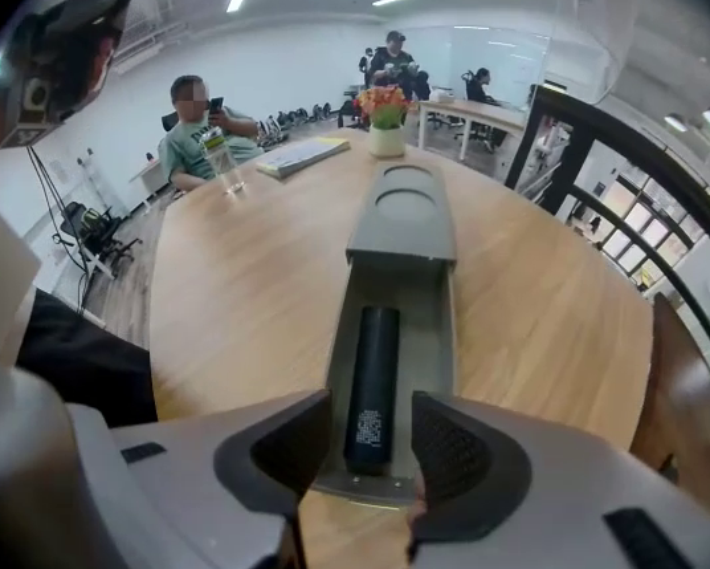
> Give me the depth of the point at (195,236). [centimeters]
41.0 centimetres
> quick q: the long grey case located at (399,214) farther from cam than the point at (335,216)?
no
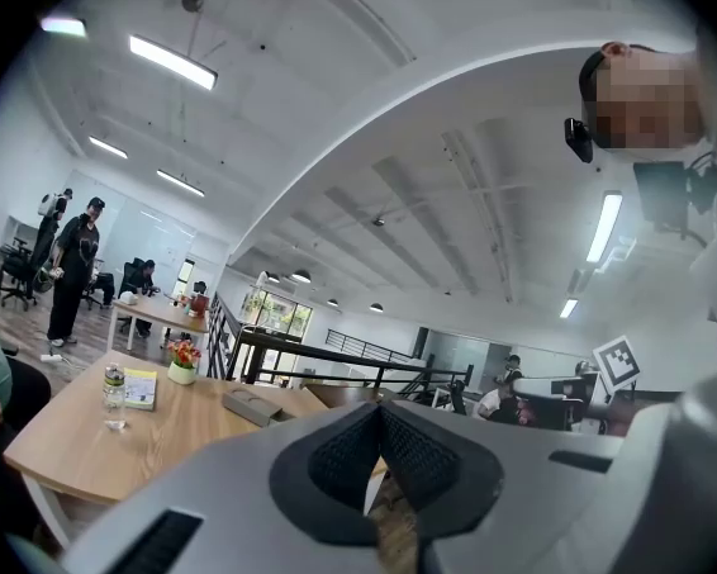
> Give me the depth of the box located at (256,408). [centimeters]
63.6 centimetres
> quick q: the point at (299,218) farther from cam than the point at (479,150)?
yes
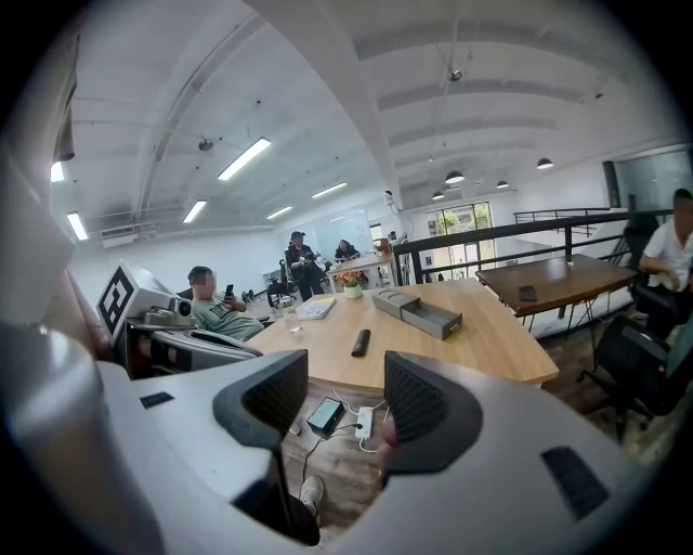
> Give me the depth of the box located at (418,308). [centimeters]
68.5 centimetres
> quick q: the point at (408,180) farther from cam than the point at (461,144)?
yes
